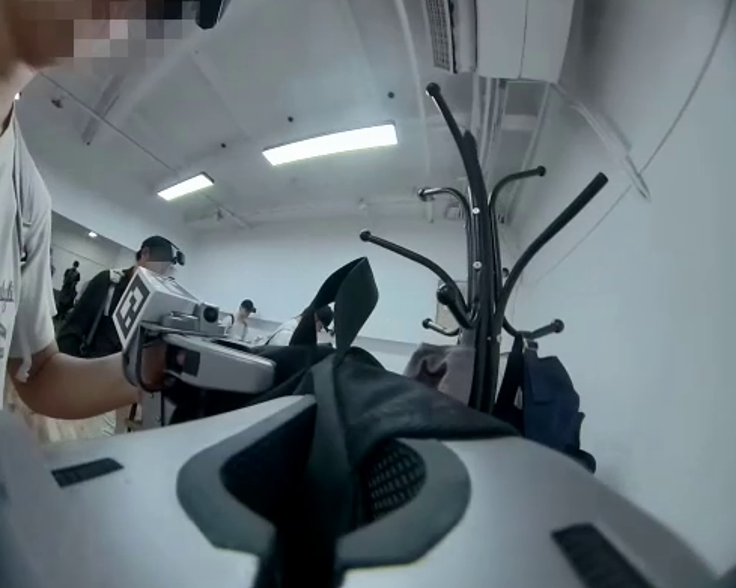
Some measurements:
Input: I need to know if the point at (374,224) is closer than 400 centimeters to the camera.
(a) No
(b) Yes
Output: b
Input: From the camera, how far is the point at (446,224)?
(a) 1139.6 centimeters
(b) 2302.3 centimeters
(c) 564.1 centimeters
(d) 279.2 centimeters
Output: d
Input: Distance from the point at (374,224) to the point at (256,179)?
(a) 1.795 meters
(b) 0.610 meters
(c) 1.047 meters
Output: a
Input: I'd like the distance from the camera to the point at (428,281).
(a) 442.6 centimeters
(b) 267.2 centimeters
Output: b
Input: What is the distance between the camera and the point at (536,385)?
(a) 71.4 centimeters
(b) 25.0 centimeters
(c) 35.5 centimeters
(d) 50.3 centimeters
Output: b
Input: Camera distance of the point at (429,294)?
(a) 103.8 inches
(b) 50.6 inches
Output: a
